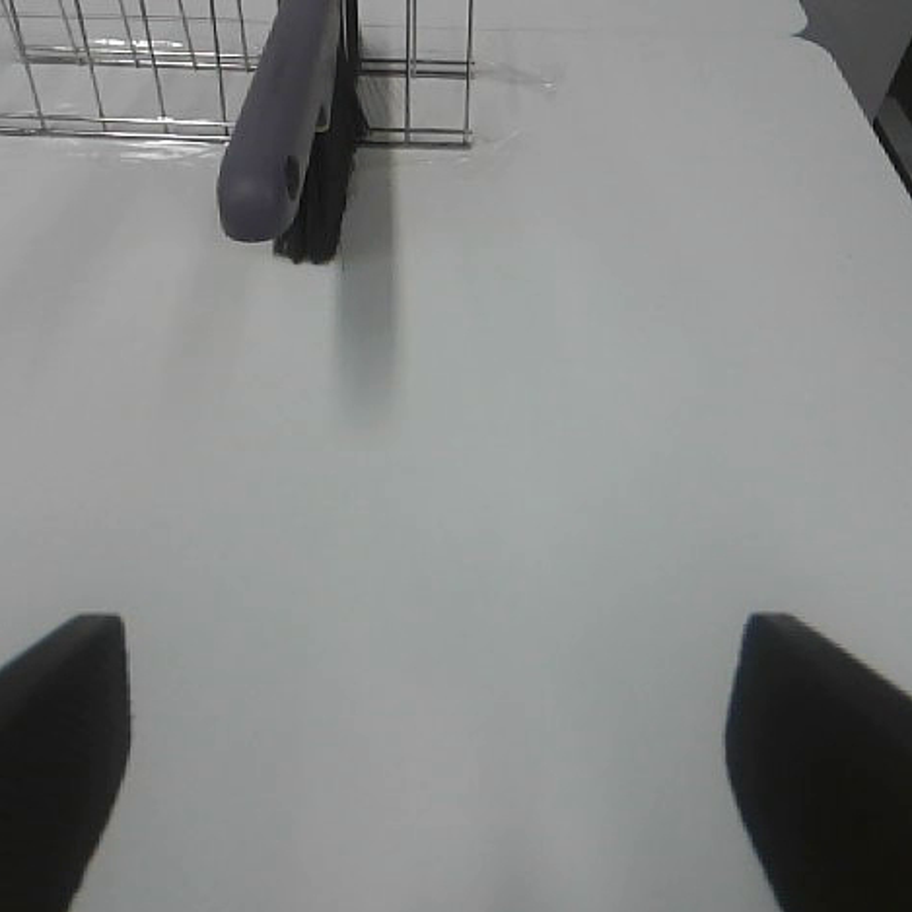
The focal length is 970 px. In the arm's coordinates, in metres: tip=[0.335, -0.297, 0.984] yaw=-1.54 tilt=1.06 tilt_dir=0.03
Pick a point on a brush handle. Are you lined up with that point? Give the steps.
Brush handle: pixel (286, 105)
Spot straight below the gripper: below the picture
Offset right in the picture ≈ -0.055 m
Offset up in the picture ≈ 0.306 m
Picture right, in the arm's axes = (cos(yaw), sin(yaw)) = (cos(-1.54), sin(-1.54)) = (0.031, -1.000)
Picture up, in the arm's axes = (-sin(yaw), cos(yaw)) = (1.000, 0.031)
Move = offset right × picture right + offset up × picture up = -0.055 × (0.031, -1.000) + 0.306 × (1.000, 0.031) = (0.304, 0.064) m
Target = tip + move = (0.335, -0.297) + (0.304, 0.064) = (0.639, -0.233) m
Length of the move = √(0.304² + 0.064²) = 0.311 m
Lined up (within 0.02 m)? 0.311 ≥ 0.02, so no
